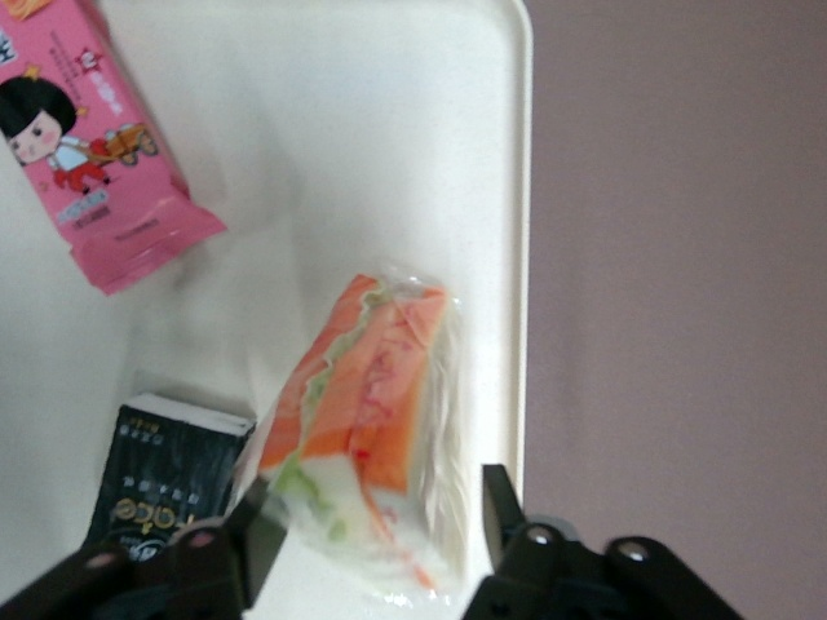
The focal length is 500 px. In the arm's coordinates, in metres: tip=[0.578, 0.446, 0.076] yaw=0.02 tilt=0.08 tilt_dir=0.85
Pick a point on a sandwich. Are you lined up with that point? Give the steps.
Sandwich: at (368, 425)
Going straight down, the gripper lands at: (387, 481)
Offset right in the image ~ -0.003 m
Offset up in the image ~ 0.025 m
Image right, in the arm's axes = (cos(yaw), sin(yaw)) = (cos(0.02), sin(0.02)) = (1.000, 0.020)
Image up, in the arm's axes = (-sin(yaw), cos(yaw)) = (-0.020, 1.000)
Move = offset right * image right + offset up * image up = -0.003 * (1.000, 0.020) + 0.025 * (-0.020, 1.000) = (-0.004, 0.025) m
Goal = tip + move = (0.578, 0.446) + (-0.004, 0.025) = (0.574, 0.471) m
Length of the move = sqrt((-0.004)**2 + 0.025**2) = 0.025 m
Lined up (within 0.02 m)? 0.025 >= 0.02, so no
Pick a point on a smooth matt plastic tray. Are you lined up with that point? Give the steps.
Smooth matt plastic tray: at (496, 155)
Going straight down, the gripper lands at: (387, 481)
Offset right in the image ~ 0.051 m
Offset up in the image ~ 0.118 m
Image right, in the arm's axes = (cos(yaw), sin(yaw)) = (cos(0.02), sin(0.02)) = (1.000, 0.020)
Image up, in the arm's axes = (-sin(yaw), cos(yaw)) = (-0.020, 1.000)
Move = offset right * image right + offset up * image up = 0.051 * (1.000, 0.020) + 0.118 * (-0.020, 1.000) = (0.049, 0.119) m
Goal = tip + move = (0.578, 0.446) + (0.049, 0.119) = (0.627, 0.565) m
Length of the move = sqrt(0.049**2 + 0.119**2) = 0.129 m
Lined up (within 0.02 m)? 0.129 >= 0.02, so no
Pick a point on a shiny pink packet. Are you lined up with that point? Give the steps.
Shiny pink packet: at (97, 141)
Going straight down, the gripper lands at: (387, 481)
Offset right in the image ~ -0.107 m
Offset up in the image ~ 0.116 m
Image right, in the arm's axes = (cos(yaw), sin(yaw)) = (cos(0.02), sin(0.02)) = (1.000, 0.020)
Image up, in the arm's axes = (-sin(yaw), cos(yaw)) = (-0.020, 1.000)
Move = offset right * image right + offset up * image up = -0.107 * (1.000, 0.020) + 0.116 * (-0.020, 1.000) = (-0.109, 0.114) m
Goal = tip + move = (0.578, 0.446) + (-0.109, 0.114) = (0.469, 0.560) m
Length of the move = sqrt((-0.109)**2 + 0.114**2) = 0.158 m
Lined up (within 0.02 m)? 0.158 >= 0.02, so no
